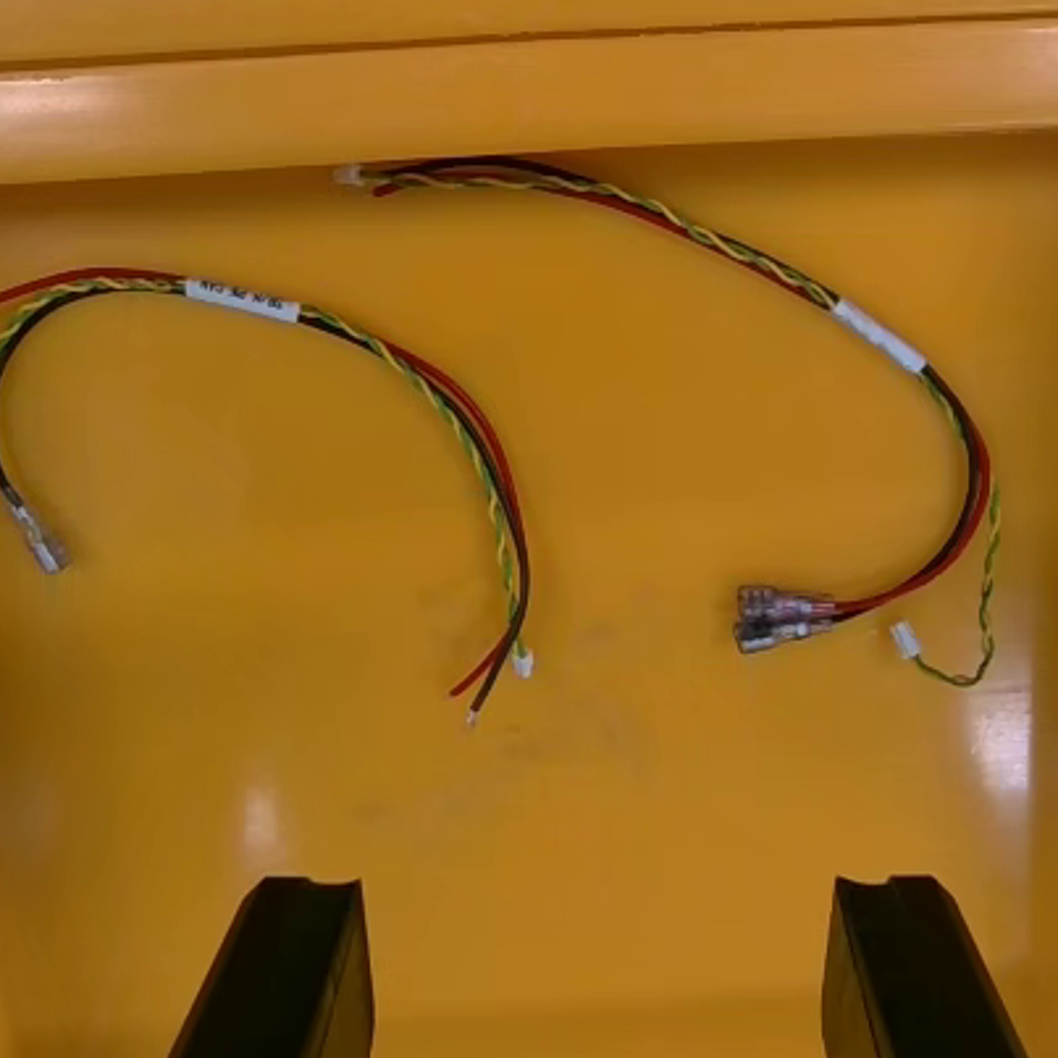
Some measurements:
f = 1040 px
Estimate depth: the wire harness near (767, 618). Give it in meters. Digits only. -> 0.240
